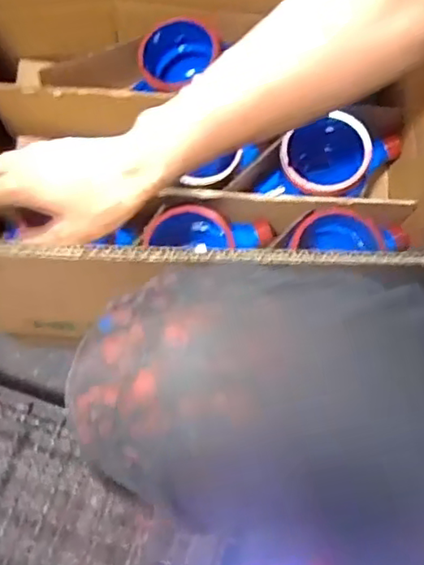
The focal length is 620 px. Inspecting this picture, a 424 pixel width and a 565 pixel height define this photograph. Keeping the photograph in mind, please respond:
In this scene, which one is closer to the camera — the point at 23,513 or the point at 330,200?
the point at 330,200

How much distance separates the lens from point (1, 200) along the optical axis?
42.8cm

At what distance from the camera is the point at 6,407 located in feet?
1.99

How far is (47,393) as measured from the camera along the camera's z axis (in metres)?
0.73

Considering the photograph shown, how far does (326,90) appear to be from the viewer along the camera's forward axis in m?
0.38

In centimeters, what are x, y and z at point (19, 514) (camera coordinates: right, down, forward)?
(-17.9, 21.5, 59.5)

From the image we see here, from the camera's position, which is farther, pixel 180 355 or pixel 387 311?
pixel 387 311

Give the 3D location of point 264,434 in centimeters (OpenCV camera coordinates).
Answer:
(2.2, 6.5, 27.0)

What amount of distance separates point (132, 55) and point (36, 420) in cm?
36.3

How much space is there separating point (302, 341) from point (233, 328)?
1.24 inches

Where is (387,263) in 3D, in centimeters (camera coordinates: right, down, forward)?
(10.5, -1.2, 36.8)

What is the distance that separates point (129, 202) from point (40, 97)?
0.676ft

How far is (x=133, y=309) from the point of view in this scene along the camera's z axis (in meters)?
0.29

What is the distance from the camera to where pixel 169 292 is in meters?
0.29

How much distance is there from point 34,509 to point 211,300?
0.41m

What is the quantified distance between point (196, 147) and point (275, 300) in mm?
148

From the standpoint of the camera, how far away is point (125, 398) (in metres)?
0.27

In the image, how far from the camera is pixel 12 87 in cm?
54.3

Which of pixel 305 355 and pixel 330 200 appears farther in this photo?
pixel 330 200

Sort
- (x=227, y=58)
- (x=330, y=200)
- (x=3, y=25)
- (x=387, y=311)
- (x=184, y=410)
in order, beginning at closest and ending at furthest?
(x=184, y=410), (x=387, y=311), (x=227, y=58), (x=330, y=200), (x=3, y=25)

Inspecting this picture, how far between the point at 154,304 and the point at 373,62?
21.0 centimetres

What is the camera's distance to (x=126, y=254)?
36.0cm

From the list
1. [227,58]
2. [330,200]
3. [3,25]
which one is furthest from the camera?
[3,25]
